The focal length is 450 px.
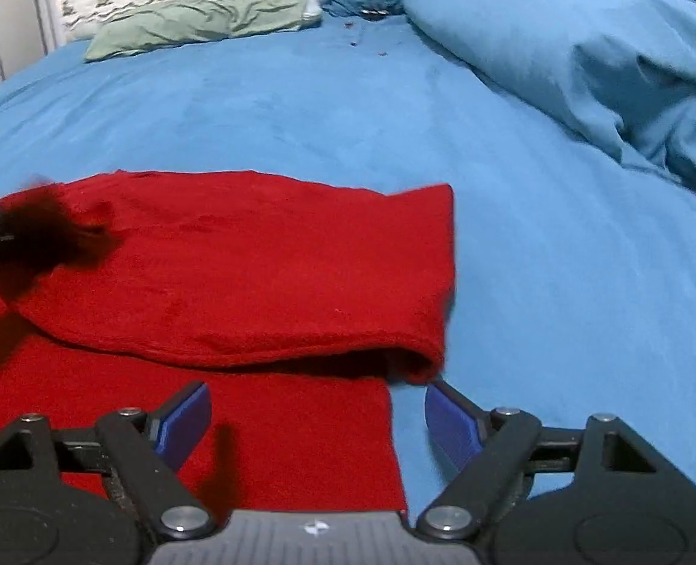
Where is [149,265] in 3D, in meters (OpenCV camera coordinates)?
(-0.110, -0.010, 0.232)

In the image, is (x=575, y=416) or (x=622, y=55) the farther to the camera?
(x=622, y=55)

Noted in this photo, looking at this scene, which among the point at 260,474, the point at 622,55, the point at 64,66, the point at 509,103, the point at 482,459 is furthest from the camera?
the point at 64,66

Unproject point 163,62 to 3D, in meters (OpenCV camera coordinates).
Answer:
(-0.361, -0.444, 0.762)

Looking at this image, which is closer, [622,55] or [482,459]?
[482,459]

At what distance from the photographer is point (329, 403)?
0.583 feet

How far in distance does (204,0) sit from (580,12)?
0.946 metres

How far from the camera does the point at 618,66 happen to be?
0.316 meters

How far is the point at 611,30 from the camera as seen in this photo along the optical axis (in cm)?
31.0

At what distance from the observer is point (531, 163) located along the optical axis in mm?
348

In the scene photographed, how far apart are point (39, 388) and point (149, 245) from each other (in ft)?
0.353

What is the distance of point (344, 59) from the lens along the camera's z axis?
66.4 centimetres

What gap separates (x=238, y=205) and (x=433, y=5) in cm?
63.3

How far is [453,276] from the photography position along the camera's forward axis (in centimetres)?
22.1

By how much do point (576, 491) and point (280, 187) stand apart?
273 millimetres

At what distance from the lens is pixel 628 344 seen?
196mm

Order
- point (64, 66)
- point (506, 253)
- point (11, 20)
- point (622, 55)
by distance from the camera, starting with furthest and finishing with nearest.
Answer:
point (11, 20) → point (64, 66) → point (622, 55) → point (506, 253)

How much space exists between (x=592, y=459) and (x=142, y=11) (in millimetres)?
1297

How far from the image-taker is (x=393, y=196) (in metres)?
0.283

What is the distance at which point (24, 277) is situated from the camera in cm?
20.7

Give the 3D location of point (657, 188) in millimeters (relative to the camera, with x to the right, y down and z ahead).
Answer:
(272, -82, 318)

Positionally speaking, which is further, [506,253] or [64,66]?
[64,66]

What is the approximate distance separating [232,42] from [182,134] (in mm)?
587
